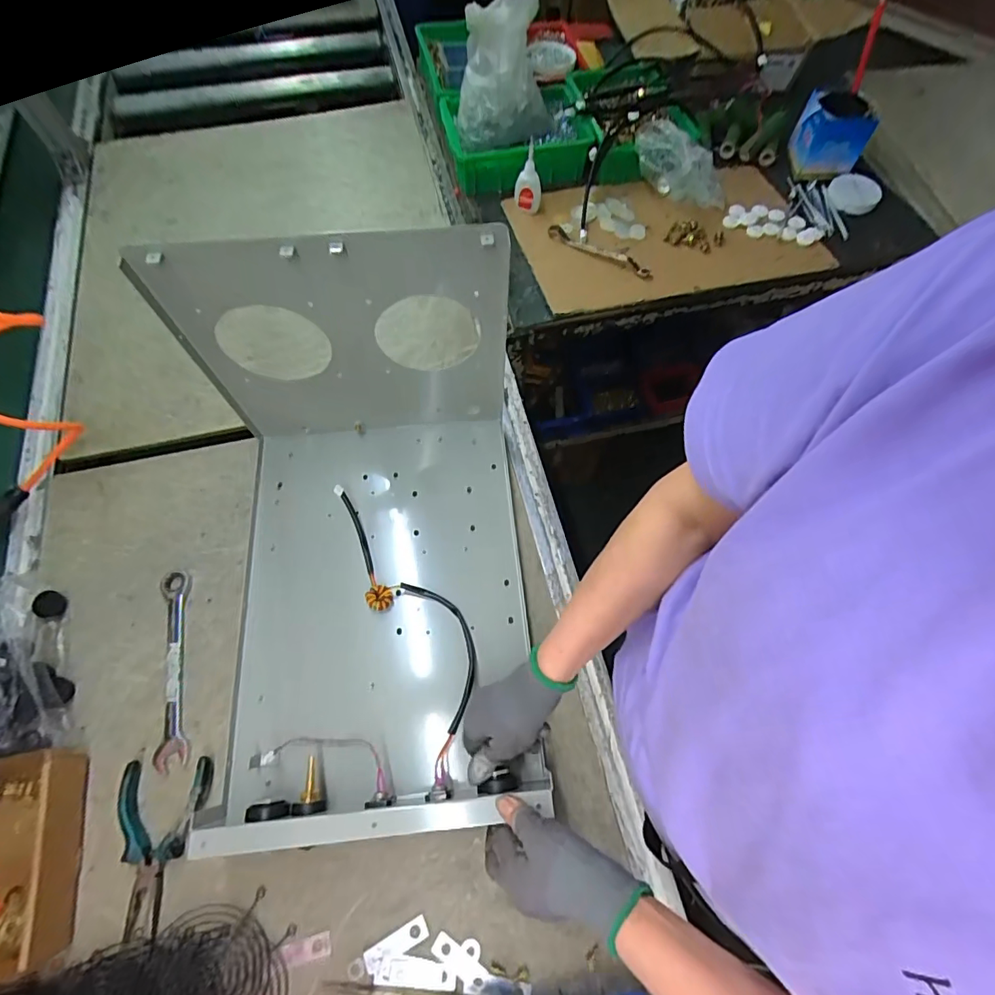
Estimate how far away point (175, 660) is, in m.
0.561
